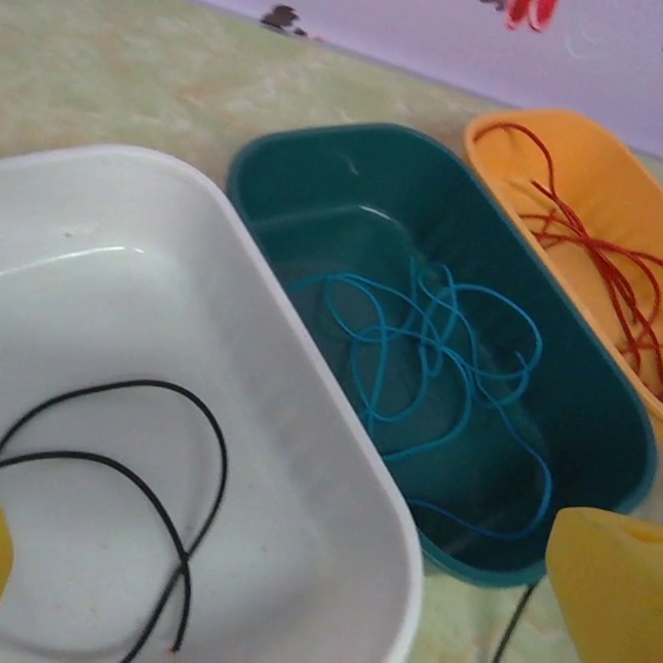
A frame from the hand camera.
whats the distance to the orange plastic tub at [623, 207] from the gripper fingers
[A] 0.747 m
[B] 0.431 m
[B]
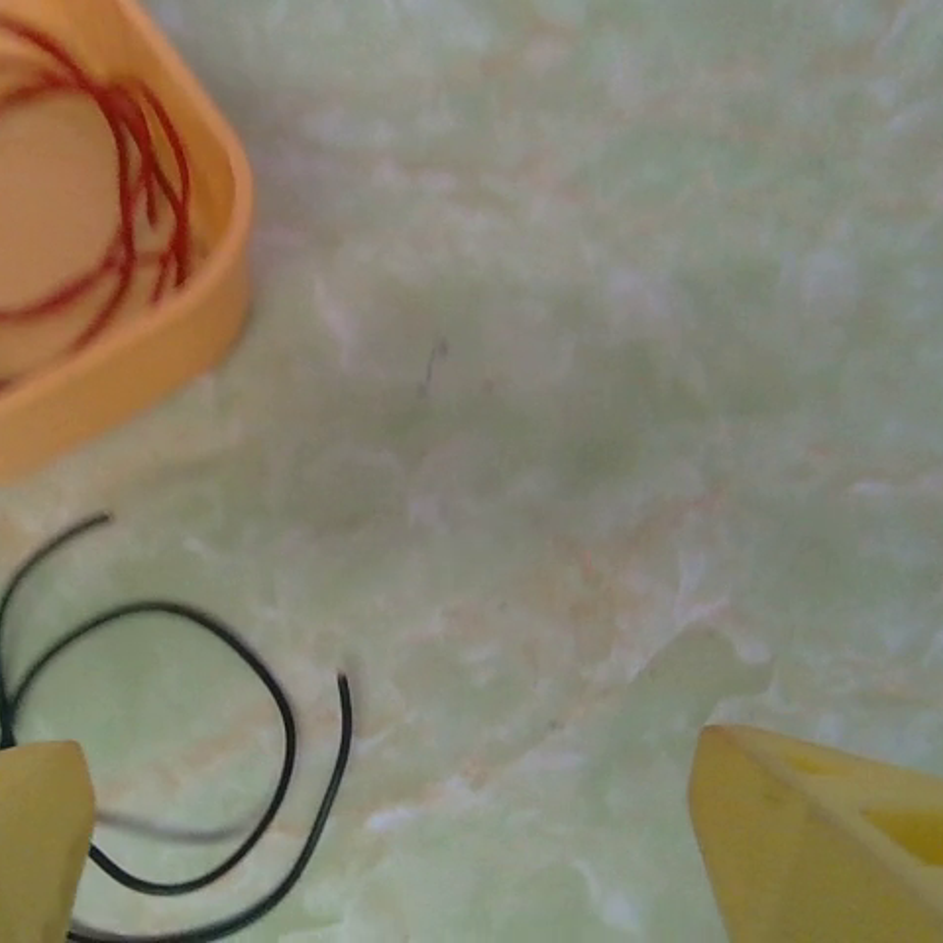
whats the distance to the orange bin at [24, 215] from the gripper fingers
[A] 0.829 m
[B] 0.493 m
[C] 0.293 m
[C]
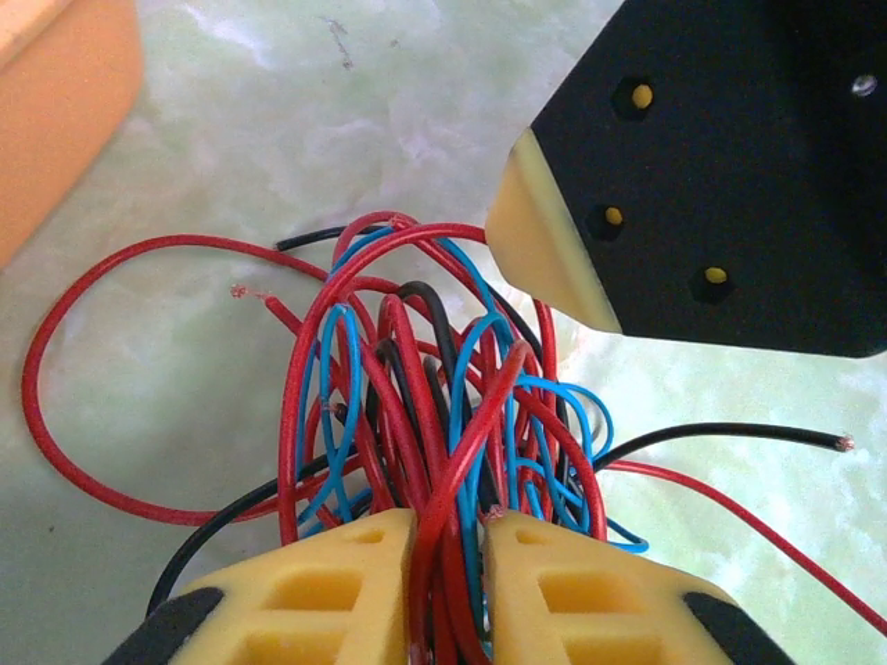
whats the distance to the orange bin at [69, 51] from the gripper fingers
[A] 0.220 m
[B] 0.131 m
[B]
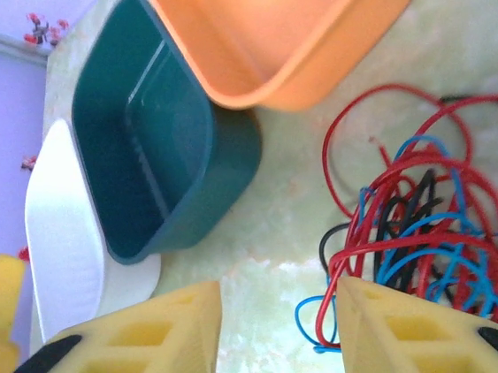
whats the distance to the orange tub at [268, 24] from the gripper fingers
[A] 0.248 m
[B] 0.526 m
[A]
